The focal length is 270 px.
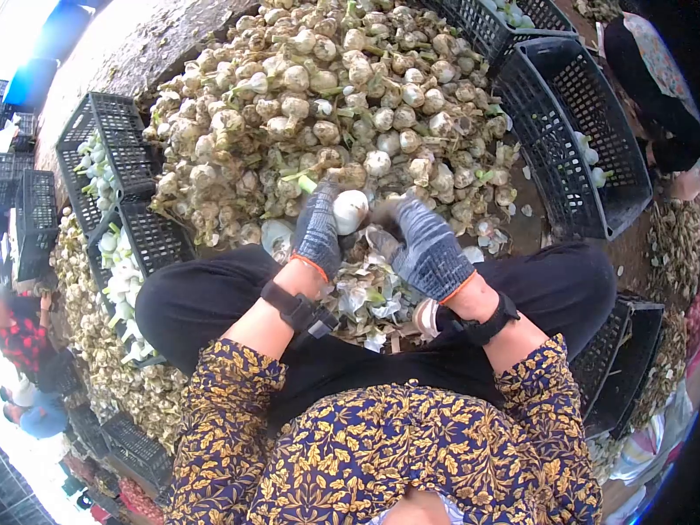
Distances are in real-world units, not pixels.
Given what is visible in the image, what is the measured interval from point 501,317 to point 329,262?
0.206 m

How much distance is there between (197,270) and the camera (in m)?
0.305

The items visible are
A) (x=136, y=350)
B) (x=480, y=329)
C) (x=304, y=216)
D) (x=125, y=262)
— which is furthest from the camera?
(x=136, y=350)

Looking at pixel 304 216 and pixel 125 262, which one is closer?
pixel 304 216

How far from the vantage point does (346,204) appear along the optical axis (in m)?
0.310

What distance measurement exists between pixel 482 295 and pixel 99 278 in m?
1.013

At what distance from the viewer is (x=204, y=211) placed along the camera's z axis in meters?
0.608

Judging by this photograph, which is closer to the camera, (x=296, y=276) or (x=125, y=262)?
(x=296, y=276)

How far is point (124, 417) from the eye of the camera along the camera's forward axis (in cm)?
95.0

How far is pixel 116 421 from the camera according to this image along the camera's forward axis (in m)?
0.902

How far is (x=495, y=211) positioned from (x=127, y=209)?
970 millimetres

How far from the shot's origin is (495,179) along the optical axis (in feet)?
1.808

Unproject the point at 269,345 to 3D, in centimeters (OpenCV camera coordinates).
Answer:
(-8.7, 9.3, 27.8)

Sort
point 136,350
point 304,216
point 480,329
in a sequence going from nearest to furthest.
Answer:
1. point 480,329
2. point 304,216
3. point 136,350

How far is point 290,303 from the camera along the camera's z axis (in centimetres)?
28.6

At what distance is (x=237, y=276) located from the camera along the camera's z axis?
34.2 centimetres

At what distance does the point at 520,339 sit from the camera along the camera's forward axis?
0.815ft

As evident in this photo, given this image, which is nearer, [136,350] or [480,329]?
[480,329]

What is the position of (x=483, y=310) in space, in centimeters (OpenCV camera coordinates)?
(14.3, 5.0, 25.7)

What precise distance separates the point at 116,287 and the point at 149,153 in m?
0.467

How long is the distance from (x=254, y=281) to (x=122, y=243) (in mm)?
503

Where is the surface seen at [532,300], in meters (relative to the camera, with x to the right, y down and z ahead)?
(0.218, 0.043, 0.262)

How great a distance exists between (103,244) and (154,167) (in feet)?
1.037
